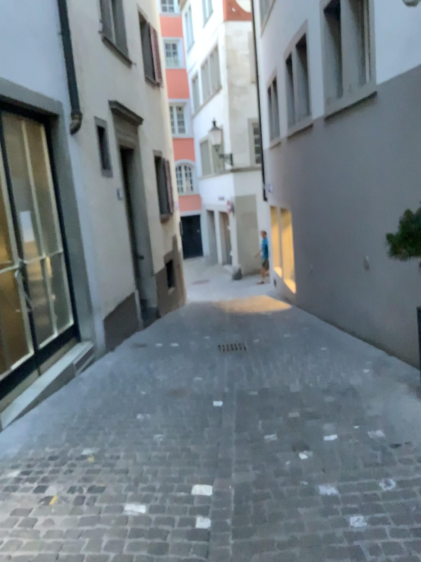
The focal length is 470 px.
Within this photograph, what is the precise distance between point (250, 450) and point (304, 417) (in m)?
0.66

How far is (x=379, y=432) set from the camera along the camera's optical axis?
309cm

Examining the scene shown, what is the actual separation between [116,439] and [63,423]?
58 centimetres

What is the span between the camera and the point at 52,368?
4.85m

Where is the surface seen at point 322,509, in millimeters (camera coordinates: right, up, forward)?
(546, -1134, 2293)

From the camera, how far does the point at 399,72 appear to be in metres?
4.32

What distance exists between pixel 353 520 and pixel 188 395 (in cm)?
222

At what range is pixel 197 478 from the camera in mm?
2701

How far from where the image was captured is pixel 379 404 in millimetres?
3615

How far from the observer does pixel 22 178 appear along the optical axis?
4516mm

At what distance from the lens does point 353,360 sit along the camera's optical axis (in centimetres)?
490

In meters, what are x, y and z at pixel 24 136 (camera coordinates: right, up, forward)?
(-1.81, 1.35, 4.61)

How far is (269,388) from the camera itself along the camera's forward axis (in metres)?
4.29

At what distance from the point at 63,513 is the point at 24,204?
305cm

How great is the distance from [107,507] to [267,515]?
82 centimetres

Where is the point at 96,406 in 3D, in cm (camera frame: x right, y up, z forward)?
(-96, -111, 402)

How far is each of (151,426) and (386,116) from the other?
140 inches

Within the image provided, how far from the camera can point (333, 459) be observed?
280 cm
